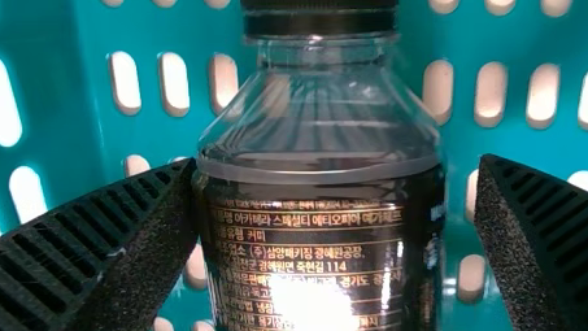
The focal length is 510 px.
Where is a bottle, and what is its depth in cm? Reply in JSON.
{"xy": [319, 179], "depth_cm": 11.3}
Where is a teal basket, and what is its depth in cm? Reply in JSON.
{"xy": [575, 30], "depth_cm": 16.6}
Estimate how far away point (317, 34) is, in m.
0.12
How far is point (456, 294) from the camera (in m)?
0.20
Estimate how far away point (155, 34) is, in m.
0.17
